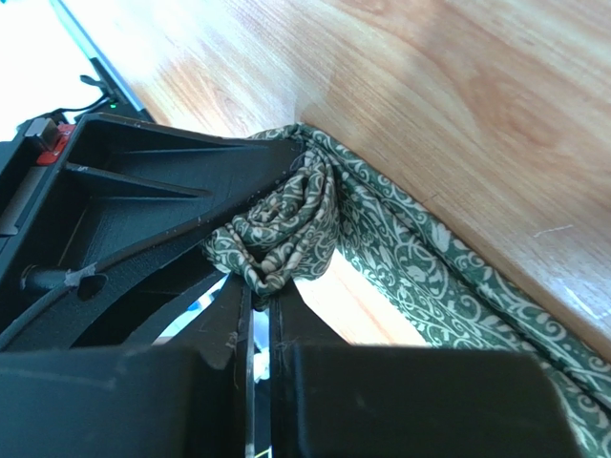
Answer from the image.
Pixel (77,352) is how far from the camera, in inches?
About 1.3 inches.

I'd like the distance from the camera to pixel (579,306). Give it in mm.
About 89 millimetres.

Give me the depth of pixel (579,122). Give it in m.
About 0.068 metres.

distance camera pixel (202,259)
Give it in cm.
About 13.2 centimetres.

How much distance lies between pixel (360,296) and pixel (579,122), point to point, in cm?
About 13.4 centimetres.

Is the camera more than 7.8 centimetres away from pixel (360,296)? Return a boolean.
True

